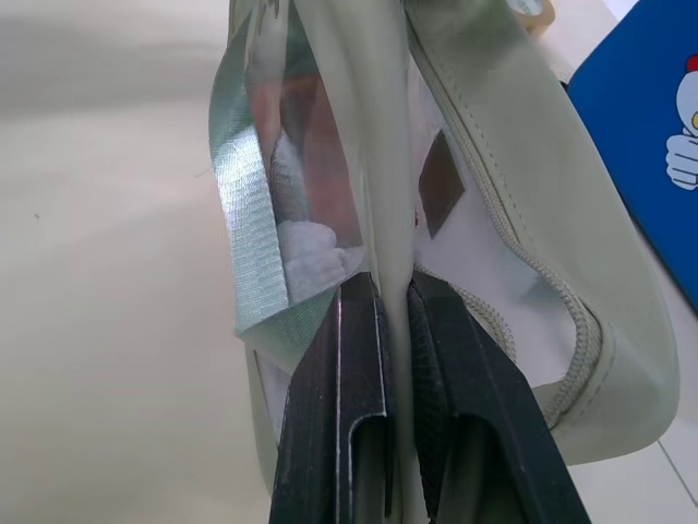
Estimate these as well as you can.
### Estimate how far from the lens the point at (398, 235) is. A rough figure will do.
9 centimeters

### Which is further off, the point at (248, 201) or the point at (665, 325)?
The point at (248, 201)

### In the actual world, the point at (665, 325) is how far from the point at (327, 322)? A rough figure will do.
7 centimeters

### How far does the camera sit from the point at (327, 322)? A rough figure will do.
7 centimeters

